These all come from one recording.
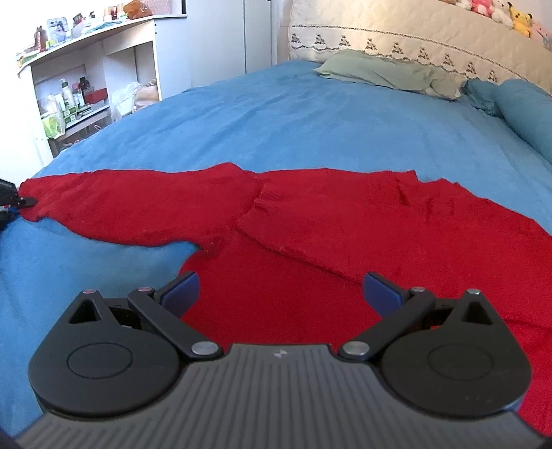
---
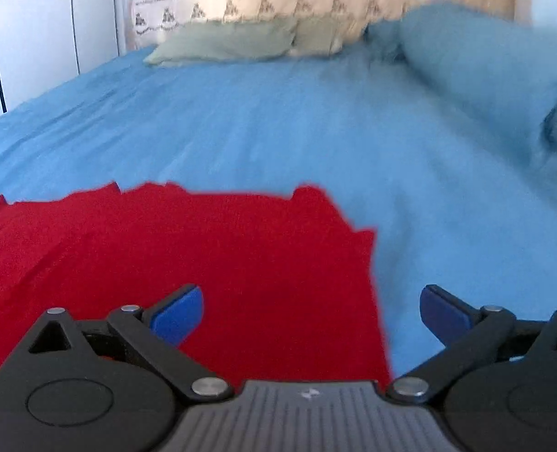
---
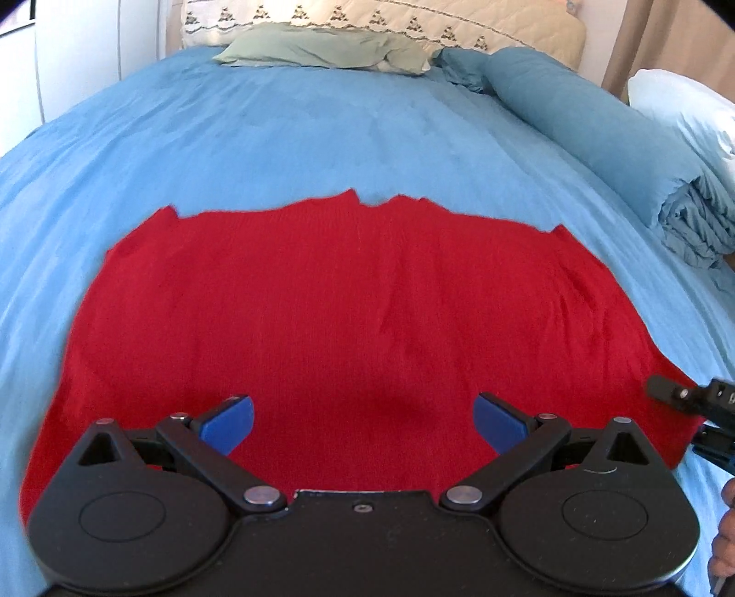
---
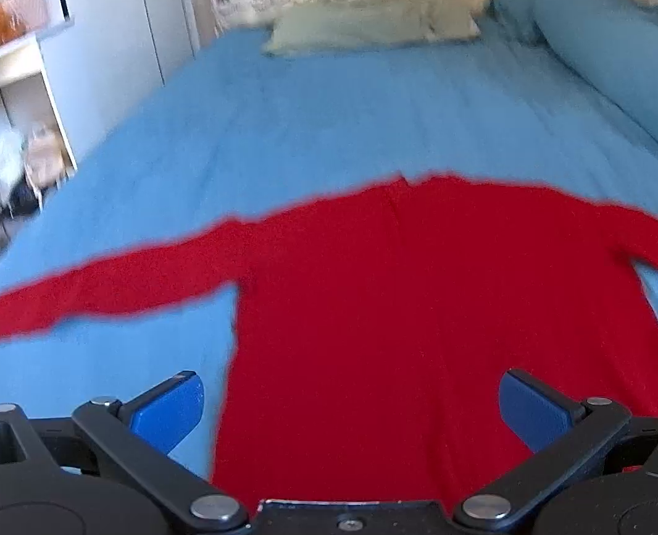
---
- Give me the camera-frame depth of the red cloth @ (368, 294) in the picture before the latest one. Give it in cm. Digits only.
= 21.8
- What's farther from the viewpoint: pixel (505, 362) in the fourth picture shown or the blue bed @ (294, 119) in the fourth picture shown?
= blue bed @ (294, 119) in the fourth picture shown
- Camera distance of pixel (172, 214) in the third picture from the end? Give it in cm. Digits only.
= 28.3
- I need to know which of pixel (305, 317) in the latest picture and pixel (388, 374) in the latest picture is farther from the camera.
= pixel (305, 317) in the latest picture
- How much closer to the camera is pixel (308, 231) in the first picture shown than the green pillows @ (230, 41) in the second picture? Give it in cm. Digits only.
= 72.1
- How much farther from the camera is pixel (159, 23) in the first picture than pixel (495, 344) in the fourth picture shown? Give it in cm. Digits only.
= 29.4
